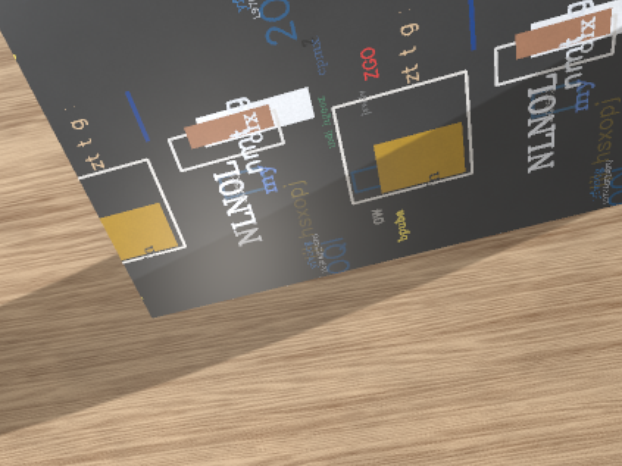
Question: hey which is further back, pixel (66, 271) or the book seen at (362, 63)
Answer: pixel (66, 271)

Question: Please compare pixel (459, 138) and pixel (371, 324) and say which is nearer to the camera.
Answer: pixel (459, 138)

Question: For pixel (494, 243) and pixel (130, 225), which is farther from the camera?
Answer: pixel (494, 243)

Question: Determine the distance from pixel (255, 325) to the book seen at (362, 63). I need it in mm. A rough figure will do.
Answer: around 149 mm

Question: From where this photo was taken, how far away is pixel (150, 237) in mm? A rough figure will do.
Answer: around 247 mm

